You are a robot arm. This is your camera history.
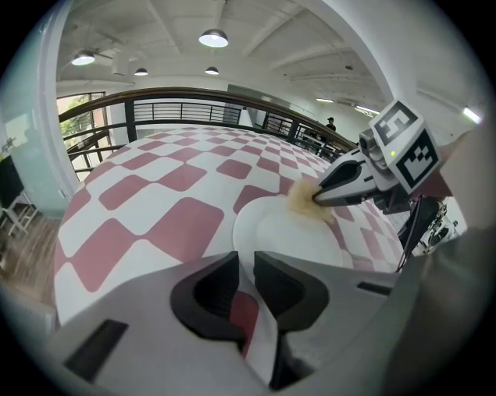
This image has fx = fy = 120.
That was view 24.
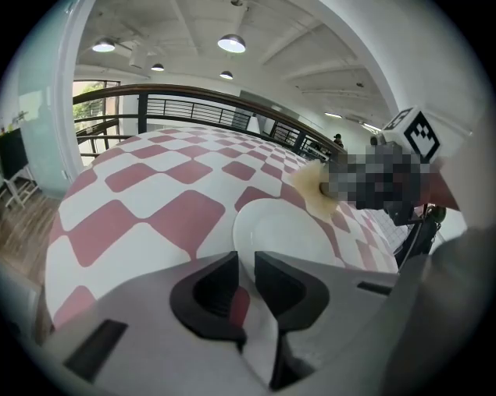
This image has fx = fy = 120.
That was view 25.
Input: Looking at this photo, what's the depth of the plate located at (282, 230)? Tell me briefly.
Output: Roughly 0.163 m.
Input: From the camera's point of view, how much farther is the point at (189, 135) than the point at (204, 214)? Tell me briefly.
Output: Depth difference is 0.230 m.
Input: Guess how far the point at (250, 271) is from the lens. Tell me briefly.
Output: Close to 0.120 m.
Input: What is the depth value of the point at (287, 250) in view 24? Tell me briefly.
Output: About 0.134 m.
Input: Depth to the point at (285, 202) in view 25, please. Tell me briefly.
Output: Close to 0.231 m.
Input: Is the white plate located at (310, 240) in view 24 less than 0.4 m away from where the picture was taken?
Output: yes
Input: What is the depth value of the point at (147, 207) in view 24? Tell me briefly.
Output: I'd estimate 0.133 m.
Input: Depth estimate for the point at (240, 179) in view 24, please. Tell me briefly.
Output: 0.236 m from the camera.
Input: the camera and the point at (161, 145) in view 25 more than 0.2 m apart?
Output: yes
